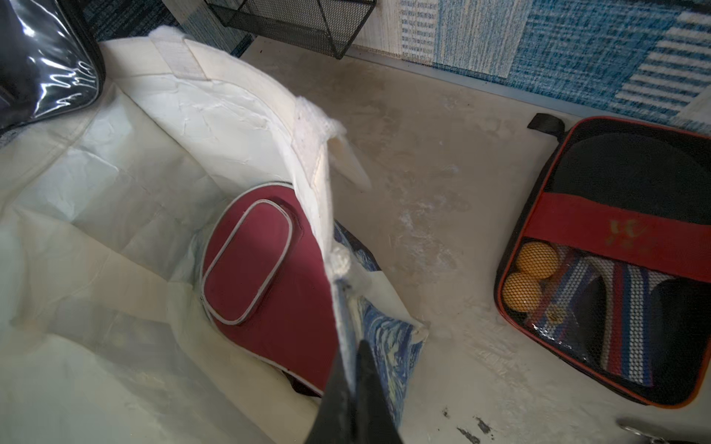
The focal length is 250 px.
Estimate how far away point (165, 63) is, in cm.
17.8
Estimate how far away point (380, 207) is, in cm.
39.2
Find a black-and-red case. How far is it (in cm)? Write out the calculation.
Position in the image: (635, 247)
Edge pixels: (592, 377), (638, 121)
Size in the image = √((638 - 592)² + (377 - 121)²) = 260 px
True size ≈ 28.4 cm
Depth = focal length × true size / size in the image = 250 × 28.4 / 260 = 27.3 cm
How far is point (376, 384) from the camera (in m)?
0.075
